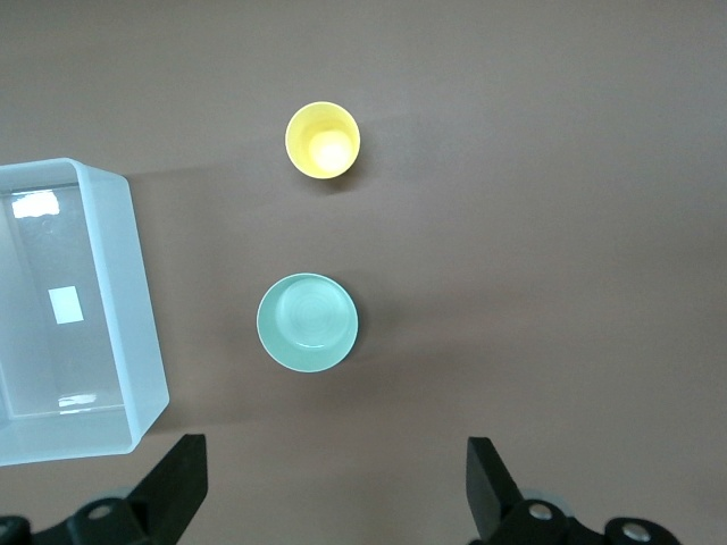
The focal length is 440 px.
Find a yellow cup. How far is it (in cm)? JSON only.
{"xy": [322, 135], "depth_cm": 51.8}
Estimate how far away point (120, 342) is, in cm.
47.5
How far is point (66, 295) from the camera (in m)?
0.56
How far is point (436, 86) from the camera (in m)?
0.51
